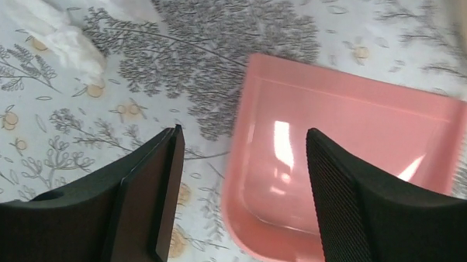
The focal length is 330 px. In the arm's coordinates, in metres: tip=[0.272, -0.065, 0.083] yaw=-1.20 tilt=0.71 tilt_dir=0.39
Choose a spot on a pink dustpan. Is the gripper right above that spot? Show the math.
Pink dustpan: at (398, 125)
Spot straight below the gripper: (247, 101)
Offset right in the image ≈ 0.101 m
Offset up in the image ≈ -0.017 m
Image right, in the arm's axes = (cos(yaw), sin(yaw)) = (cos(-1.20), sin(-1.20)) = (0.362, -0.932)
Image up, in the arm's axes = (-sin(yaw), cos(yaw)) = (0.932, 0.362)
Move = offset right · image right + offset up · image up = 0.101 · (0.362, -0.932) + (-0.017) · (0.932, 0.362) = (0.021, -0.100) m
Target = tip + move = (0.272, -0.065) + (0.021, -0.100) = (0.293, -0.165) m
Length of the move = √(0.021² + (-0.100)²) = 0.102 m
Lined up (within 0.02 m)? 0.102 ≥ 0.02, so no
